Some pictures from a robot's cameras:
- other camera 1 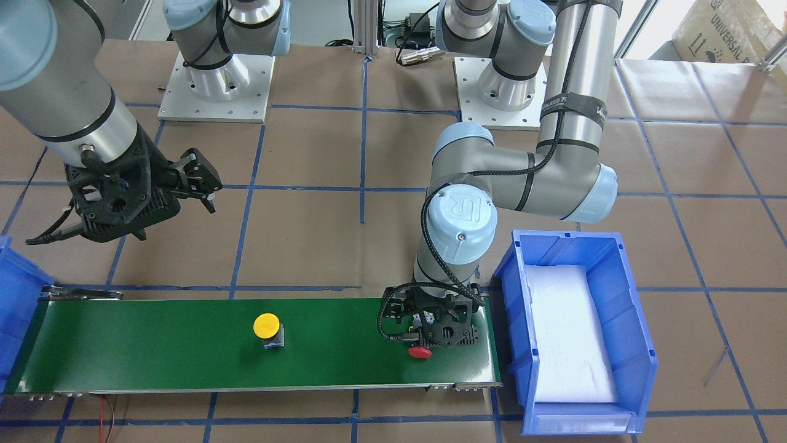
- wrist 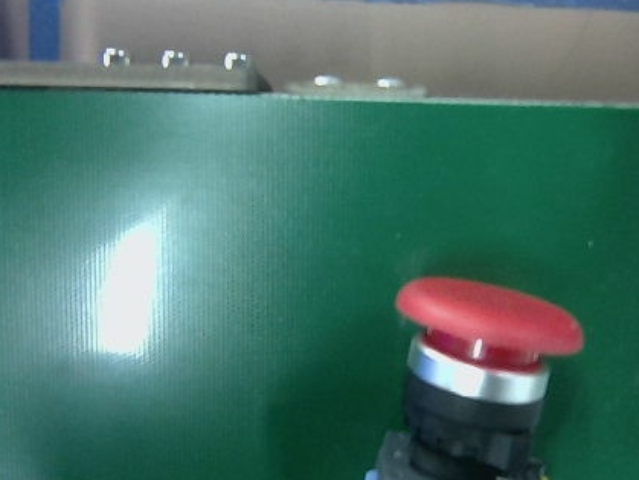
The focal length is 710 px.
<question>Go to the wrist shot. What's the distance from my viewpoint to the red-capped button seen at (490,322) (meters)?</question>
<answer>The red-capped button seen at (490,322) appears at a camera distance of 0.144m.</answer>
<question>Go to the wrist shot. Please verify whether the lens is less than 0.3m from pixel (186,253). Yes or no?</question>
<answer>yes</answer>
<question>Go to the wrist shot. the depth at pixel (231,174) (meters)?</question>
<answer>The range from the camera to pixel (231,174) is 0.167m.</answer>
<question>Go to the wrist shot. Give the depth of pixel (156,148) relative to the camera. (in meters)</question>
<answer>Relative to the camera, pixel (156,148) sits at a depth of 0.167m.</answer>
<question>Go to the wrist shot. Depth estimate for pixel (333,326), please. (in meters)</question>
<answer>The scene depth at pixel (333,326) is 0.168m.</answer>
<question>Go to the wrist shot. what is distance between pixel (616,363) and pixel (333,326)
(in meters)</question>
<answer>Straight-line distance, pixel (616,363) to pixel (333,326): 0.068m.</answer>
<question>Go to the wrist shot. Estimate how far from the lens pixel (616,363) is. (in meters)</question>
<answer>Pixel (616,363) lies at roughly 0.162m from the camera.</answer>
